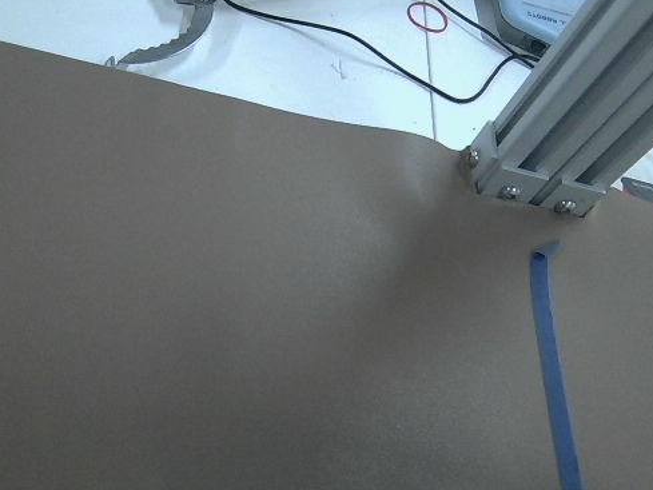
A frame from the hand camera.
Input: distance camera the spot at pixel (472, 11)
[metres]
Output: The spot at pixel (472, 11) has a depth from the camera of 0.632 m.
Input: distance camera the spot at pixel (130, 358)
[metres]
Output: The spot at pixel (130, 358) has a depth from the camera of 0.231 m.
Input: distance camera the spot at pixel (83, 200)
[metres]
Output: The spot at pixel (83, 200) has a depth from the camera of 0.261 m.
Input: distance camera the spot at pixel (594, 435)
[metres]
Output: The spot at pixel (594, 435) has a depth from the camera of 0.277 m.
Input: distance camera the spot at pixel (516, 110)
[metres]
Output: The spot at pixel (516, 110) has a depth from the camera of 0.311 m.
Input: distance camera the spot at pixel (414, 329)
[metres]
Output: The spot at pixel (414, 329) has a depth from the camera of 0.278 m.
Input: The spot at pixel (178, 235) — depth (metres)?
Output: From where the picture was taken, the spot at pixel (178, 235) is about 0.266 m away.
